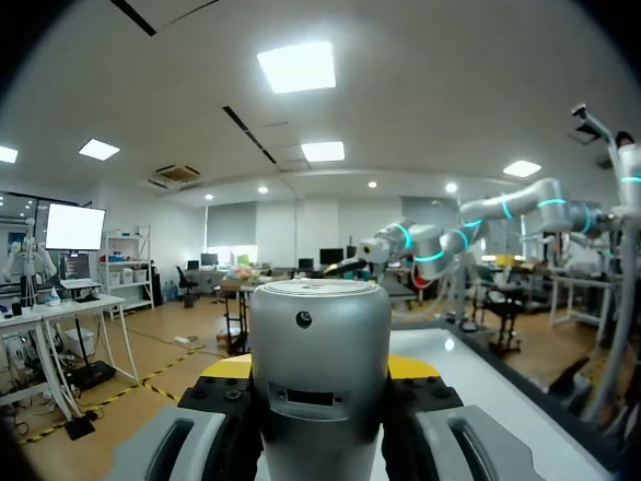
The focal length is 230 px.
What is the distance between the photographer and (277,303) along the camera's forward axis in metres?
0.07

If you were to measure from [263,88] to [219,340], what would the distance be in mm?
2794

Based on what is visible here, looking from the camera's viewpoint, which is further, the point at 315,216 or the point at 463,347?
the point at 315,216

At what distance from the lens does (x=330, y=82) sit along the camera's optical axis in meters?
1.75

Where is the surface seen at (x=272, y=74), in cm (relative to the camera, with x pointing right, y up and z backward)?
(-40.6, 141.9, -157.4)

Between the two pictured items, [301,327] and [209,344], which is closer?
[301,327]

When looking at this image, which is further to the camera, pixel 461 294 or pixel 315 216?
pixel 315 216

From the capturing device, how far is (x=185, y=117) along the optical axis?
202.3 cm

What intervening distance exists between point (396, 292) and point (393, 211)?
3.77 metres

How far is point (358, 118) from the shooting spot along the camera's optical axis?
8.107 ft

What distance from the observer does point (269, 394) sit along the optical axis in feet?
0.22

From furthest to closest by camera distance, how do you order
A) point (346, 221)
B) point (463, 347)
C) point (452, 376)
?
point (346, 221)
point (463, 347)
point (452, 376)

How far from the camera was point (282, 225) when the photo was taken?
5.34 metres

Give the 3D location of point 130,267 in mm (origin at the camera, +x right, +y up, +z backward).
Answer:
(-3903, -460, -3559)

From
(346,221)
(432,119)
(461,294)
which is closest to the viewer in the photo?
(461,294)

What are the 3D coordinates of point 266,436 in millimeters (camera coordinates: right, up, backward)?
(-23, -79, -67)

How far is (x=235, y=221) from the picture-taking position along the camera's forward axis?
5433 mm

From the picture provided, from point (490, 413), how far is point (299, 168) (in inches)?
167.58

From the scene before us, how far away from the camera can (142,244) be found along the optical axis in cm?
395.7

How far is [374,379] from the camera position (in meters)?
0.07

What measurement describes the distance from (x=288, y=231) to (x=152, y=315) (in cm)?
346.1

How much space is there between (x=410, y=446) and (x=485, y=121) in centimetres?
322.1

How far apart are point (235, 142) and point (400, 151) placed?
8.064 ft
